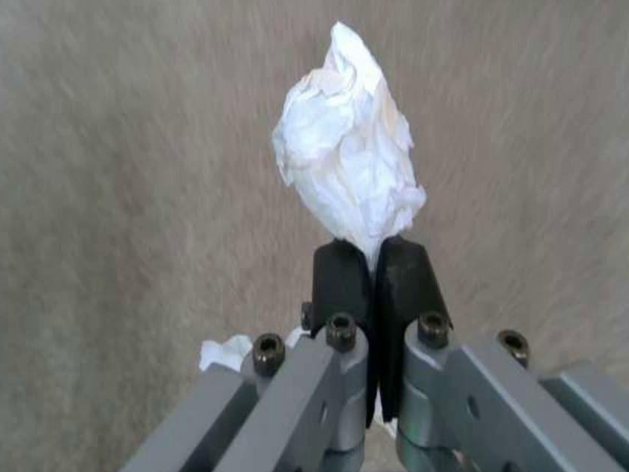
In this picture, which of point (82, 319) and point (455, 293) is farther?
point (82, 319)

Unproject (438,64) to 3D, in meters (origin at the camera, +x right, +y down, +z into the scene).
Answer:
(0.076, -0.079, 0.219)

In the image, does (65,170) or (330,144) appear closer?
(330,144)

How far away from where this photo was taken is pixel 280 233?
0.814ft

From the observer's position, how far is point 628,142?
0.190 metres

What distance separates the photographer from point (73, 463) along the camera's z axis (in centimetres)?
27.9

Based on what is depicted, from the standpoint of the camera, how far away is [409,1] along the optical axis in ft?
0.740

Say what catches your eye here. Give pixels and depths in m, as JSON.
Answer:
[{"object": "crumpled white tissue", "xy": [349, 167], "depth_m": 0.119}]

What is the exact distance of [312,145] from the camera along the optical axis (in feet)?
0.393

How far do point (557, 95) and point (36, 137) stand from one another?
0.371 meters

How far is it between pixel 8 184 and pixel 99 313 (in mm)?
114

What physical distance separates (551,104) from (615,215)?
57 millimetres

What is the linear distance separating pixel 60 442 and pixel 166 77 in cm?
22.3

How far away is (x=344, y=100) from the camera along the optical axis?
0.389ft

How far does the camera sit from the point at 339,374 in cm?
8.5

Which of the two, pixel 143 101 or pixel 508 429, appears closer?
pixel 508 429

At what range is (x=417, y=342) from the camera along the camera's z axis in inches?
3.53

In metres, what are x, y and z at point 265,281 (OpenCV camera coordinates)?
(-0.033, 0.024, 0.251)
